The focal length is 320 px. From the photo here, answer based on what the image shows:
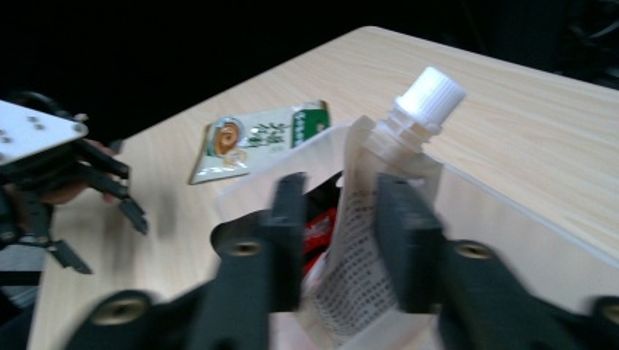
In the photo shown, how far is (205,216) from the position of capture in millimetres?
341

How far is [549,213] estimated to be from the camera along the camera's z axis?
0.246 m

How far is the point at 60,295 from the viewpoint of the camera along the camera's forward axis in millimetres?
308

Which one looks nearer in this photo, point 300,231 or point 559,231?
point 300,231

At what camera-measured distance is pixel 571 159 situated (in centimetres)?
27.7

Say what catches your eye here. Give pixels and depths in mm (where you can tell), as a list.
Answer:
- white cap (431,94): 94 mm
- pouch (365,234): 116 mm
- red packet (317,231)

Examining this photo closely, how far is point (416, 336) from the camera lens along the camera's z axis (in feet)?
0.655

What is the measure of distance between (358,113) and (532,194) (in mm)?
215

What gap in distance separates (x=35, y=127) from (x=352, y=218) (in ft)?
0.873

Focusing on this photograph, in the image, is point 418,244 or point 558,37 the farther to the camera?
point 558,37

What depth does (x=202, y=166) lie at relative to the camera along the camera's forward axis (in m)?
0.400

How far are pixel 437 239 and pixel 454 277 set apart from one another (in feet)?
0.037

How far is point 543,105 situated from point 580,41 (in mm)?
1180

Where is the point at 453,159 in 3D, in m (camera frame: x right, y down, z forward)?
(0.142, -0.015, 0.311)

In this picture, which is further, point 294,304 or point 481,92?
point 481,92

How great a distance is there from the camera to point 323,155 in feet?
0.804

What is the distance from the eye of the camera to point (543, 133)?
0.307 meters

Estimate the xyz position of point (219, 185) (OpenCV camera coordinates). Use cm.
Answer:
(-10.5, 1.3, 37.4)
